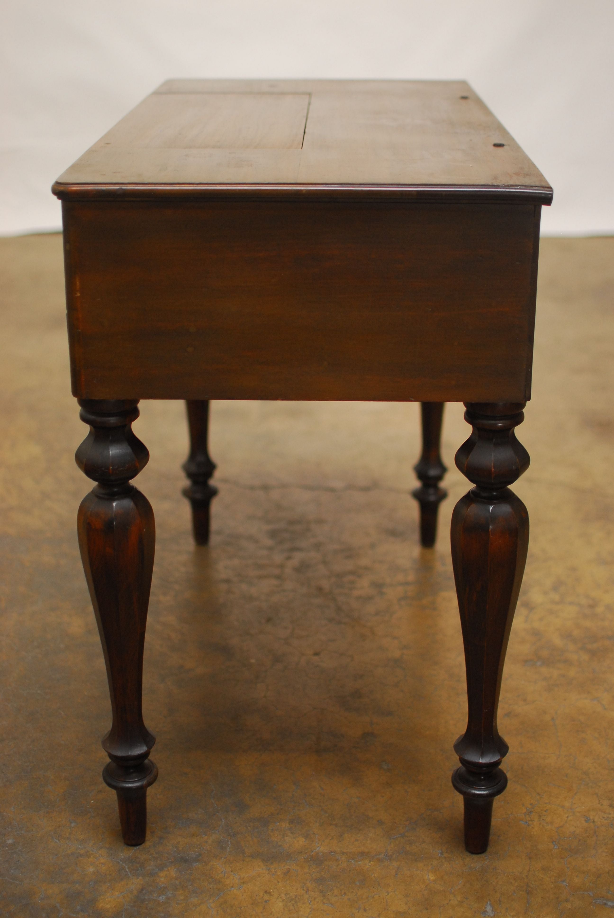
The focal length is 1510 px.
Prompt: For the rectangular inset panel on top located at (214, 123) and the desk side panel located at (303, 300), which is farther from the camera?
Response: That's the rectangular inset panel on top.

Prompt: How far is the mahogany desk located at (301, 317) from me, looking through this camera? [cm]
Response: 162 cm, roughly.

Prompt: camera to pixel (208, 266) distance pls
[cm]
Response: 161 cm or so.

Prompt: What's the distance from my viewpoint to the wooden desk top located at (307, 142)? [cm]
Response: I'd estimate 177 cm.

Prompt: Please determine how far apart the mahogany desk located at (301, 317) and the rectangular inset panel on top located at (214, 123) are. [cm]
Response: It's about 40 cm.

Prompt: Camera-to-pixel (340, 547) range? [cm]
Response: I'd estimate 253 cm.

